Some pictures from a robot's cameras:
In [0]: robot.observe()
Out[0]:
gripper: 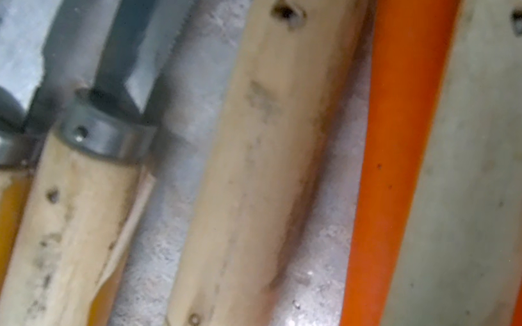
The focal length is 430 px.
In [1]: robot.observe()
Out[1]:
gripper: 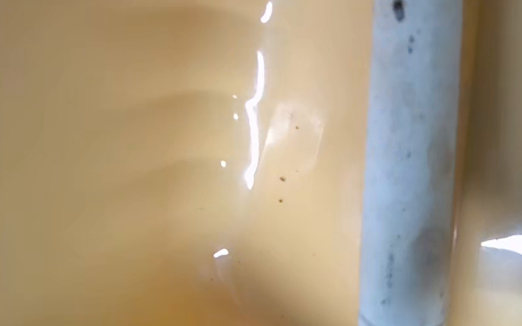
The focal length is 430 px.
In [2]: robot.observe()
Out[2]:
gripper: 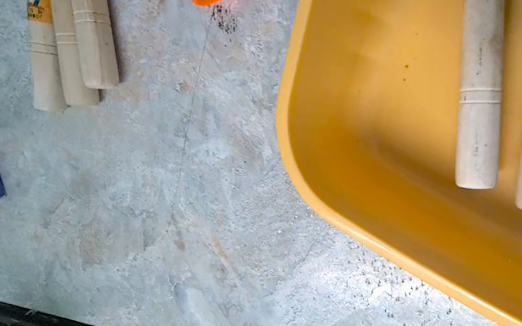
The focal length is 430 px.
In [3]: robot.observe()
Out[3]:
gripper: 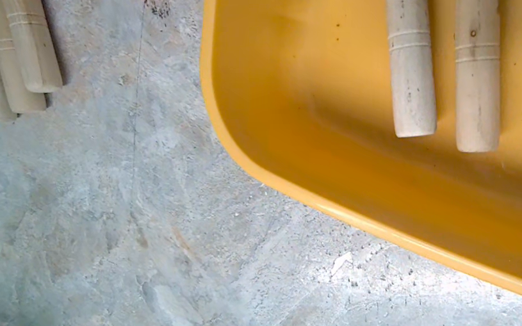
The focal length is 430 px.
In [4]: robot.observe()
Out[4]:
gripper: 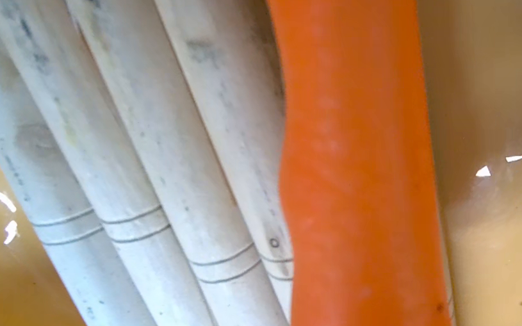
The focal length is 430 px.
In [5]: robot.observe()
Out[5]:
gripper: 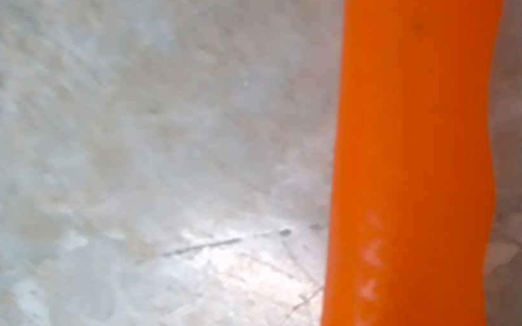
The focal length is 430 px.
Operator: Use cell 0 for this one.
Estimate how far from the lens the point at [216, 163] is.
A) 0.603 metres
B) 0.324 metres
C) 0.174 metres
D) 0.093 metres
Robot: D) 0.093 metres
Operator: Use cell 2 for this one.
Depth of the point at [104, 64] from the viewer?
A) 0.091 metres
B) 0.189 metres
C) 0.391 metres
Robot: C) 0.391 metres
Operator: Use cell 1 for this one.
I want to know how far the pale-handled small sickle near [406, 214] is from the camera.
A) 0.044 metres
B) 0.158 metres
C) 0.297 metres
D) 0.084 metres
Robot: D) 0.084 metres
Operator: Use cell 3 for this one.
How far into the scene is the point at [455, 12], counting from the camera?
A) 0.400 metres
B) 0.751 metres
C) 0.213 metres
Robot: C) 0.213 metres
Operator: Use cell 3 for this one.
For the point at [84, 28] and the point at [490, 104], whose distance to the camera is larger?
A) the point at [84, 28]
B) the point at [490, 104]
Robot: A) the point at [84, 28]
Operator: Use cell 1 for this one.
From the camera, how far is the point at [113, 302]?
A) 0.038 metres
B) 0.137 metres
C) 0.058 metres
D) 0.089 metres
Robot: B) 0.137 metres
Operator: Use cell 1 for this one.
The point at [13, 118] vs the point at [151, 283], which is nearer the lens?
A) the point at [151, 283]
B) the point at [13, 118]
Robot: B) the point at [13, 118]
